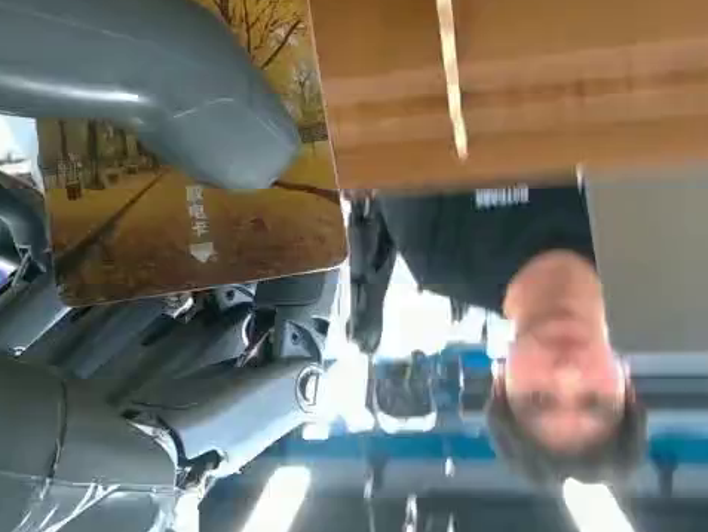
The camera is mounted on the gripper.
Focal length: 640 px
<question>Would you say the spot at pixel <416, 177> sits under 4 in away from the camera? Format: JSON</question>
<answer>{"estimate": false}</answer>
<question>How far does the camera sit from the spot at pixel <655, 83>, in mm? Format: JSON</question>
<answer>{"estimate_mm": 214}</answer>
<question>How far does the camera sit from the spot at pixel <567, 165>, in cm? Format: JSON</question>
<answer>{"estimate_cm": 23.9}</answer>
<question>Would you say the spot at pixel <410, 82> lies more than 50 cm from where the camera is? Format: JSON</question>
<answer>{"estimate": false}</answer>
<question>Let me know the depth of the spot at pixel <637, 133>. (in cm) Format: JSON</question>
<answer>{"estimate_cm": 23.4}</answer>
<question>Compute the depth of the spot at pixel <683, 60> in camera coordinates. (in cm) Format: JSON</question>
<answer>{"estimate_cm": 19.7}</answer>
